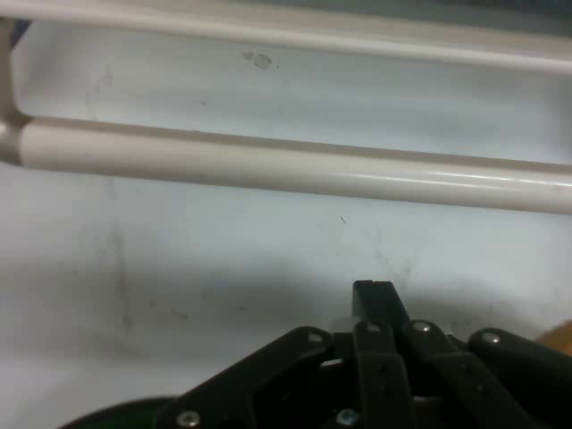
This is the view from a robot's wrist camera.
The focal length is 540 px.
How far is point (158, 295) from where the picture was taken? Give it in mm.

around 285 mm

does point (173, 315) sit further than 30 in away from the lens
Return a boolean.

false

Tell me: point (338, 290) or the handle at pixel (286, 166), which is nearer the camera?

the handle at pixel (286, 166)

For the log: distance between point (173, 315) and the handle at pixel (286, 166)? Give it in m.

around 0.124 m

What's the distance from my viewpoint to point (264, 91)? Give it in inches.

around 13.8 in

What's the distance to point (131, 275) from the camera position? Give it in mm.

around 288 mm

